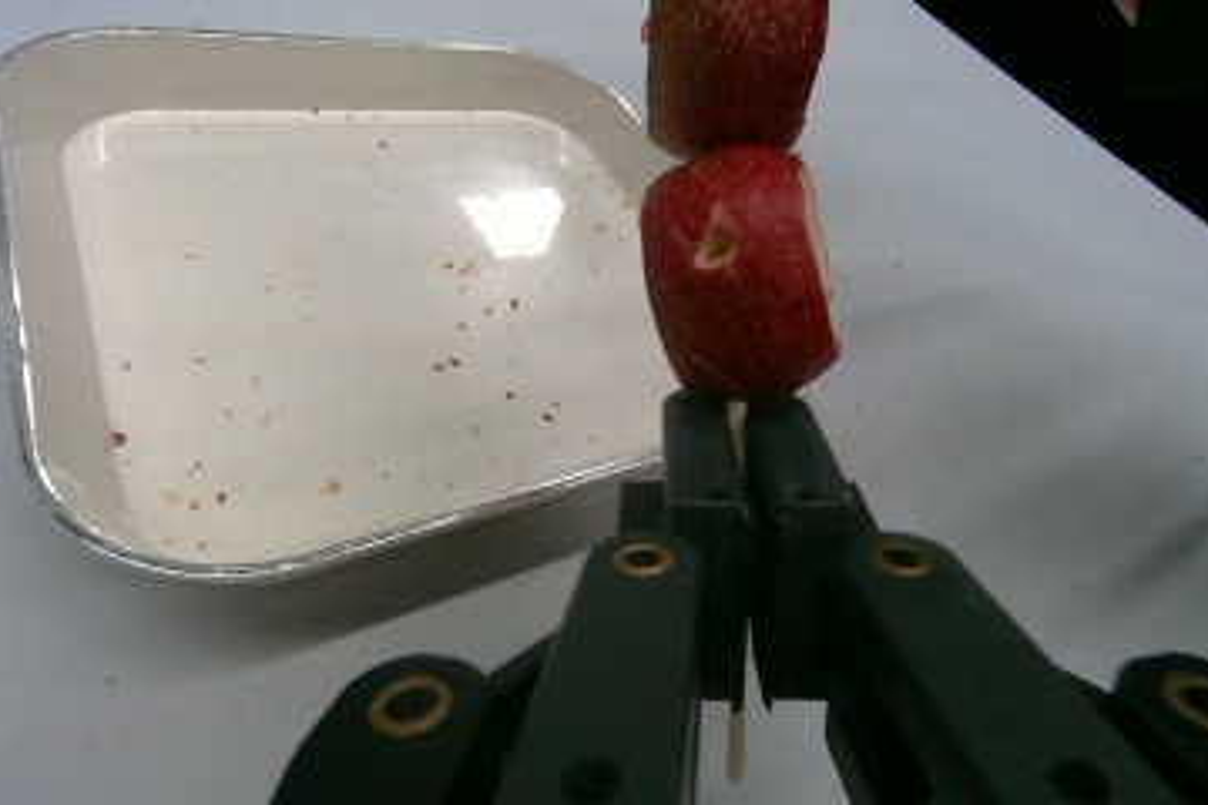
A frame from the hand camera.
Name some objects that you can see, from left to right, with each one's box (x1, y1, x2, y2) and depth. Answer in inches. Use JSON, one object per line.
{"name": "red strawberry", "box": [641, 148, 839, 399], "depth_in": 3.8}
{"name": "red strawberry", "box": [641, 0, 829, 158], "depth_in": 4.0}

